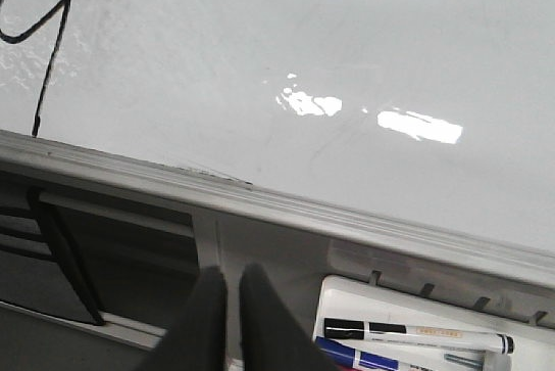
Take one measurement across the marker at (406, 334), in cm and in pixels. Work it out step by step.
Physical span ≈ 14.6 cm
Edge pixels: (324, 327), (513, 345)
Span in the image = √((513 − 324)² + (345 − 327)²) = 190 px
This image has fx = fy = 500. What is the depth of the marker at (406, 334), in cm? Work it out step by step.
Distance from the camera = focal length × physical span ÷ span in the image = 500 × 14.6 ÷ 190 = 38.4 cm
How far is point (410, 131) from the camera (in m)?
0.273
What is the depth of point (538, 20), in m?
0.248
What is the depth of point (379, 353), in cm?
39.3
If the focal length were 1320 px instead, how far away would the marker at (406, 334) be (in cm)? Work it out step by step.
Distance from the camera = focal length × physical span ÷ span in the image = 1320 × 14.6 ÷ 190 = 101.4 cm
